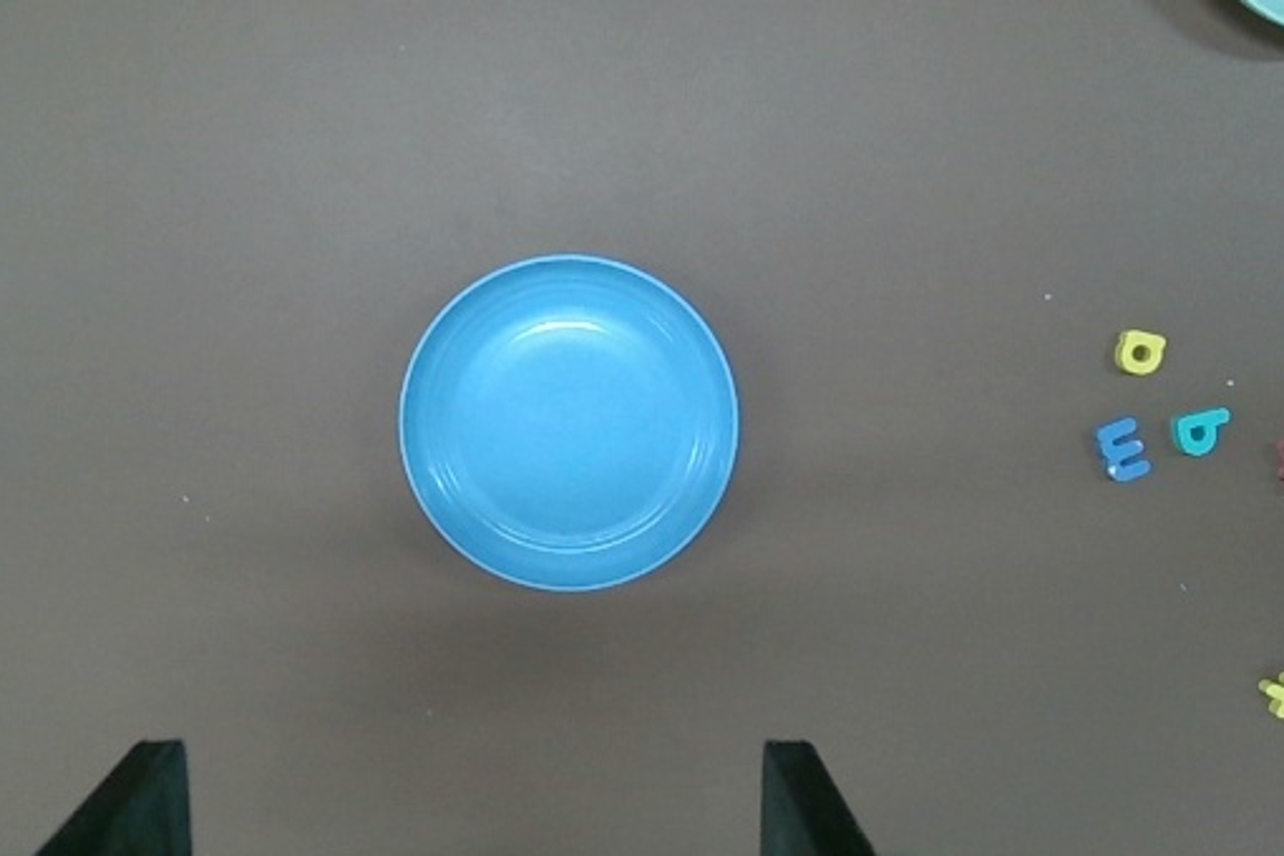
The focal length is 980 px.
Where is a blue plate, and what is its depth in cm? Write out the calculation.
Location: (567, 421)
Edge pixels: (401, 424), (736, 424)
Size in the image = 736 - 401 = 335 px
True size ≈ 19.5 cm
Distance = focal length × true size / size in the image = 980 × 19.5 / 335 = 57.0 cm
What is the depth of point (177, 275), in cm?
58.7
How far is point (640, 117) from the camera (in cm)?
57.3
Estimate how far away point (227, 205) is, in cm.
58.2
